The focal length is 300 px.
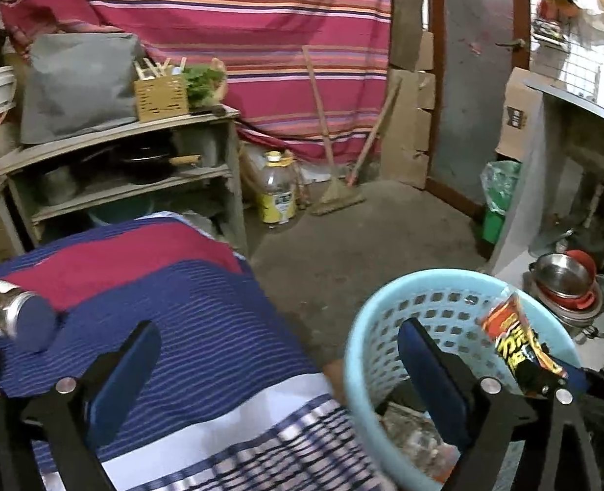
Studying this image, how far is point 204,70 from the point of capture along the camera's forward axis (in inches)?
35.40

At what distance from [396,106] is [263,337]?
173.6 centimetres

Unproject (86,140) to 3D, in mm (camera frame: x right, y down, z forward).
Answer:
(-606, -299, 666)

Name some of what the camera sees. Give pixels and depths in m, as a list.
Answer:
- striped cloth [199, 320]: 0.248 m
- basket [380, 320]: 0.280 m

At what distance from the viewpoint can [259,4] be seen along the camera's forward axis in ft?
3.27

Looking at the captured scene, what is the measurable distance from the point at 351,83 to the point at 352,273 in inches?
39.35

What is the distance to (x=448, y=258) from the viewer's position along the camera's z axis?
121.5 centimetres

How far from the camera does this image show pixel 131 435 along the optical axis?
0.16 metres

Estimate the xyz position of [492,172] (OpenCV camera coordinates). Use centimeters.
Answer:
(69.8, -25.9, 92.3)

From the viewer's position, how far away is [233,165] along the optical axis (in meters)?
0.94

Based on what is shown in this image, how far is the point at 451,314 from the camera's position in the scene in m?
0.32

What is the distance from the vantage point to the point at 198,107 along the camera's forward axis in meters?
0.89

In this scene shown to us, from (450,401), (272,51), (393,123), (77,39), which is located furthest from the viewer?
(393,123)

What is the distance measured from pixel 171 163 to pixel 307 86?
0.84 m

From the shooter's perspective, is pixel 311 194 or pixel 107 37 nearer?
pixel 107 37

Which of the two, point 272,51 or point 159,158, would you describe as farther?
point 272,51

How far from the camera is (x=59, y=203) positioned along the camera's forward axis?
76.6cm

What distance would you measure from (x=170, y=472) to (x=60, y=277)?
0.26 metres
